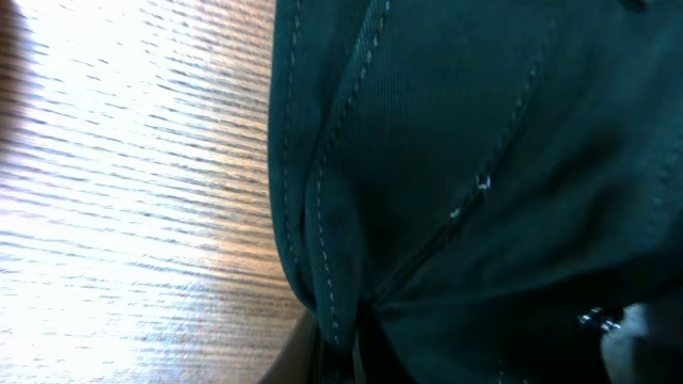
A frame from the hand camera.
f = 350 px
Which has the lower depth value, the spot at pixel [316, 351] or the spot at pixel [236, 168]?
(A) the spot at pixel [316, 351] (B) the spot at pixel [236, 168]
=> (A) the spot at pixel [316, 351]
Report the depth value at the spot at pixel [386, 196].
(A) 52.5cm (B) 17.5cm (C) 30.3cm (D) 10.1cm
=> (D) 10.1cm
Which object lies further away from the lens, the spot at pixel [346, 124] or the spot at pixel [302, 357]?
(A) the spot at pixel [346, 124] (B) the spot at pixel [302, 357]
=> (A) the spot at pixel [346, 124]
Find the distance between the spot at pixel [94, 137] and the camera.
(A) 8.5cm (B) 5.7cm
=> (A) 8.5cm
